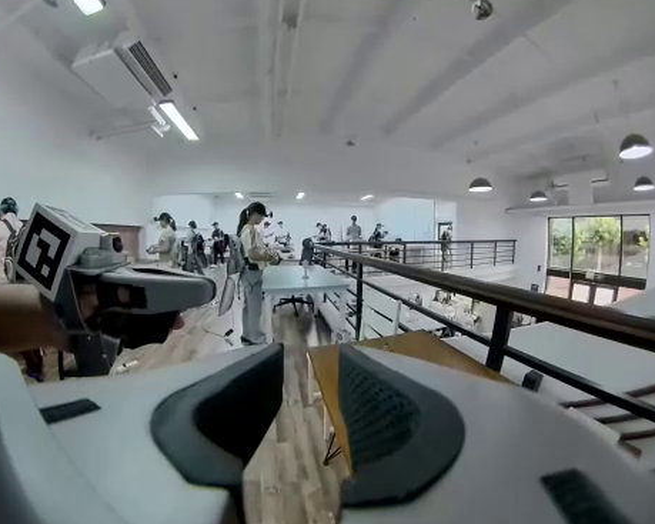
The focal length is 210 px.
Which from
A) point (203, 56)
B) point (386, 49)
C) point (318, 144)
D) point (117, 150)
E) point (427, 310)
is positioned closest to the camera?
point (427, 310)

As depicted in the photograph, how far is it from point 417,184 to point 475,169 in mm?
2136

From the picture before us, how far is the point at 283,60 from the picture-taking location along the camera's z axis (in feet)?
6.89

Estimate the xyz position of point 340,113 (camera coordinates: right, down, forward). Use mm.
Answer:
(315, -3010, 3796)

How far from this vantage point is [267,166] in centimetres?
442.9

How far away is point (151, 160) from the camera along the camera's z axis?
12.167 feet

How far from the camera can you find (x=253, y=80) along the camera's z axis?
2.48 metres

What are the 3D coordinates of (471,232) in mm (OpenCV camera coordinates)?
(4491, -845, 6062)

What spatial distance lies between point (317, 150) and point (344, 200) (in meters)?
1.59

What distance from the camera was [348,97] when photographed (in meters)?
3.30

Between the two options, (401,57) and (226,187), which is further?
(226,187)

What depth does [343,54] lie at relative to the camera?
2225mm

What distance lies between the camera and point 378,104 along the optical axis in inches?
139.56

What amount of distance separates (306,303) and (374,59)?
159.50 inches

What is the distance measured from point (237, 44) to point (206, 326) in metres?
3.76

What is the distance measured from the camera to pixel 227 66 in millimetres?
2063

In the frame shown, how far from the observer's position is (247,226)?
2118mm

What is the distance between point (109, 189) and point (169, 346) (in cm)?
325.2

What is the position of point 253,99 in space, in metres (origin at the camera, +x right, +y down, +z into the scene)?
(-1.237, -2.788, 2.946)

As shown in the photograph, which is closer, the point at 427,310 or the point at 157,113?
the point at 427,310

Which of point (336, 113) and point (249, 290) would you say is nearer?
point (249, 290)

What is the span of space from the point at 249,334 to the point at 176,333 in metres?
1.06

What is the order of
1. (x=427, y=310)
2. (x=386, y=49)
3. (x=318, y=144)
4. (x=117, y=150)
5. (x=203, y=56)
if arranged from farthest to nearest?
(x=318, y=144) > (x=117, y=150) > (x=386, y=49) > (x=203, y=56) > (x=427, y=310)
